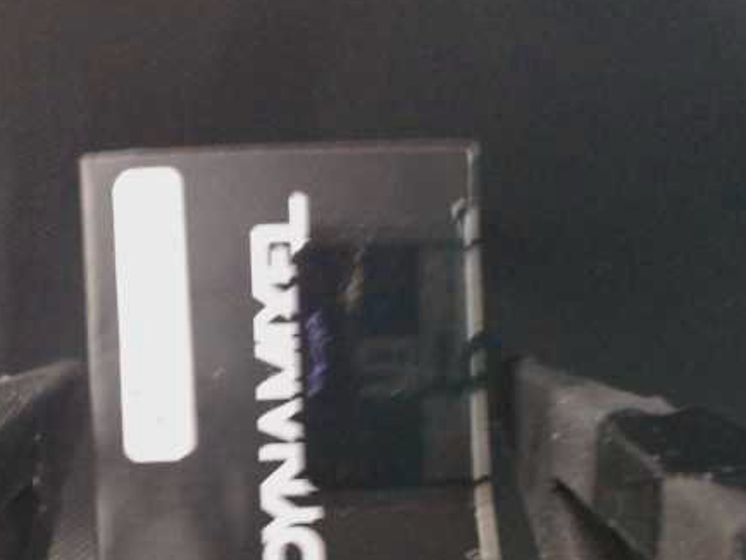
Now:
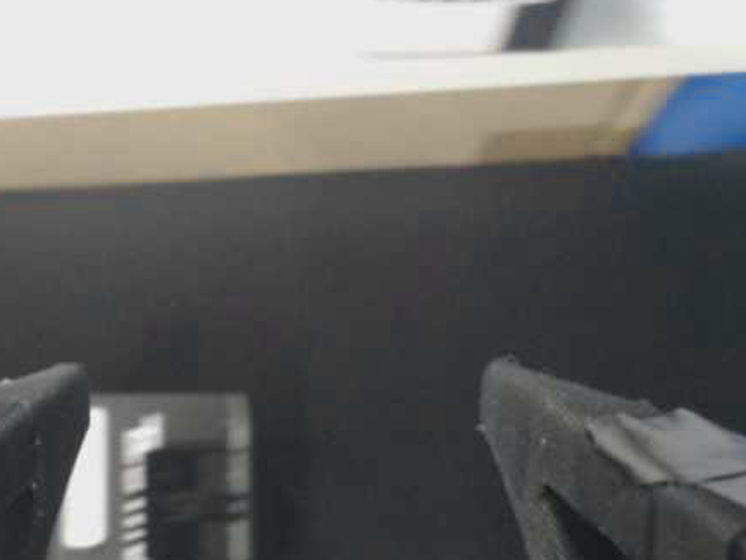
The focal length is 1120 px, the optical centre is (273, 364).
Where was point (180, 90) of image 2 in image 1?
out of view
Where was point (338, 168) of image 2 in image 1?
out of view
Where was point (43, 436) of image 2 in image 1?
on the gripper
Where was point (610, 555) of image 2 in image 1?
on the gripper
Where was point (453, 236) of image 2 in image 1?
out of view
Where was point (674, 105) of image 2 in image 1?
out of view
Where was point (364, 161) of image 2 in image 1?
out of view
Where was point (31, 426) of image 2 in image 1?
on the gripper
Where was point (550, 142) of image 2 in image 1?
out of view
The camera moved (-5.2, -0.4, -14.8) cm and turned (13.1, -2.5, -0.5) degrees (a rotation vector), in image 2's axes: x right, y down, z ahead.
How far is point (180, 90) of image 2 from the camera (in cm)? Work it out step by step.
Match in image 1: out of view, so can't triangulate
Estimated depth ~ 26.5 cm
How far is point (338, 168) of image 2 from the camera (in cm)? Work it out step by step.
Match in image 1: out of view, so can't triangulate
Estimated depth ~ 35.6 cm
